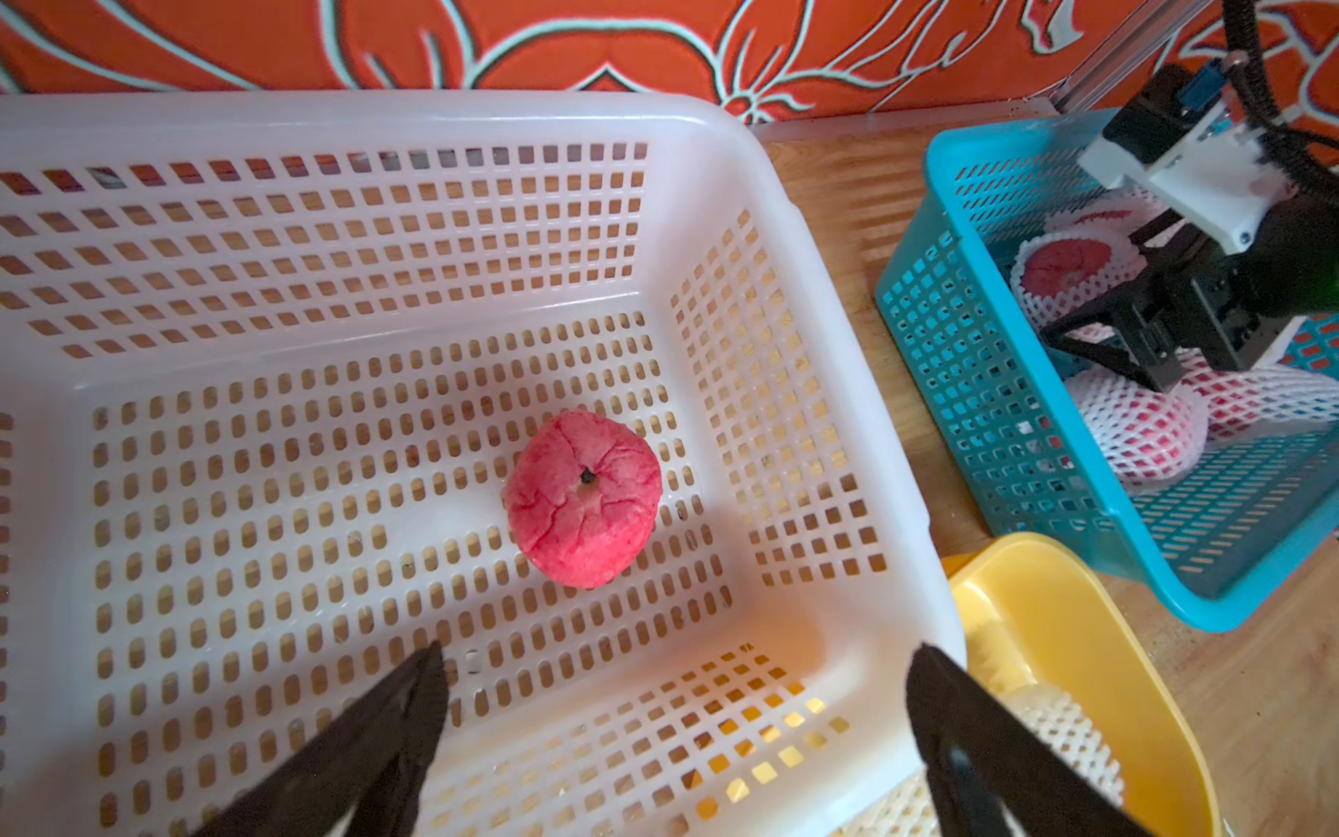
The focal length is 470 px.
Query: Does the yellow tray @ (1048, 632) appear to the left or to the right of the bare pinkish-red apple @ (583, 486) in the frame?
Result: right
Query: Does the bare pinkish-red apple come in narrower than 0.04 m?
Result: nope
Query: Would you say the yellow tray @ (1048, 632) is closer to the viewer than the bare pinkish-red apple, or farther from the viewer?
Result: farther
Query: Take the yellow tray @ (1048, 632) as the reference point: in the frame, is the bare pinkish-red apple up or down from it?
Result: up
